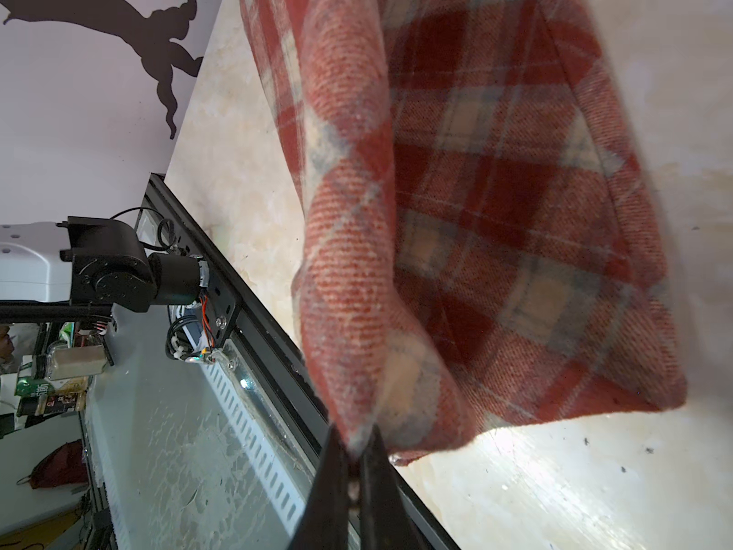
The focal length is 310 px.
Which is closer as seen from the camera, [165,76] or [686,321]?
[686,321]

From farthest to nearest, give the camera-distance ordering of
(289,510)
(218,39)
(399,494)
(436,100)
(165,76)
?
(165,76) → (218,39) → (289,510) → (436,100) → (399,494)

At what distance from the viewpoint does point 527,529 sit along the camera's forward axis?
191 mm

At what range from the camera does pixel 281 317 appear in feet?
1.115

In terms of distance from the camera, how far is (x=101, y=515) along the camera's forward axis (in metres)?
0.554

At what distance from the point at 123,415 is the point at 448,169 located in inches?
27.66

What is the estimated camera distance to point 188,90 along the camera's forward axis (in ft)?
1.939

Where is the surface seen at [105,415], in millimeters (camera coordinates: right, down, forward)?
(-547, 274, 631)

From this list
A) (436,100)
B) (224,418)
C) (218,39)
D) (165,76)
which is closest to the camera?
(436,100)

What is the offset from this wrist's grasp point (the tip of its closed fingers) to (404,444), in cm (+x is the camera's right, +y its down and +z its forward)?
(1.5, 0.2, 0.3)

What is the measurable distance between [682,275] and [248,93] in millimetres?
491

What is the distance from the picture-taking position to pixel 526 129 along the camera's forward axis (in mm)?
201

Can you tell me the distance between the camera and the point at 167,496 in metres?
0.441

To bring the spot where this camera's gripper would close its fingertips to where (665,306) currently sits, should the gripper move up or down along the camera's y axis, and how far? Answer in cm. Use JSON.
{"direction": "up", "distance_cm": 3.4}

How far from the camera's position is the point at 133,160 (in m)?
0.593

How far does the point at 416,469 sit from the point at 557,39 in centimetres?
28.9

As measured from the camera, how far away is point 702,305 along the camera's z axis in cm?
15.7

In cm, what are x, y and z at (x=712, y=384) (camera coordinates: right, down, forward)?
(16.5, 4.9, 15.4)

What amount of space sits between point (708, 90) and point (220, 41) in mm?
612

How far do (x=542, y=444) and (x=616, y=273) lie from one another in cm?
10.2

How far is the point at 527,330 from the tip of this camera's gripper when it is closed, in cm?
13.9

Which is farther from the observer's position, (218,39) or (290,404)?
(218,39)

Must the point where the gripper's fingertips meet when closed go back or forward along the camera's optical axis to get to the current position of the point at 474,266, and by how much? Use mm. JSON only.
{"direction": "forward", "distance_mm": 115}

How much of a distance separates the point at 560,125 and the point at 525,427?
174 millimetres

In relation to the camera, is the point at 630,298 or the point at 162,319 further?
the point at 162,319

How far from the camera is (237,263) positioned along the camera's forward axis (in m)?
0.405

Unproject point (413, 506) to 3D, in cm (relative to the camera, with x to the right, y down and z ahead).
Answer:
(3.4, 15.8, 23.2)
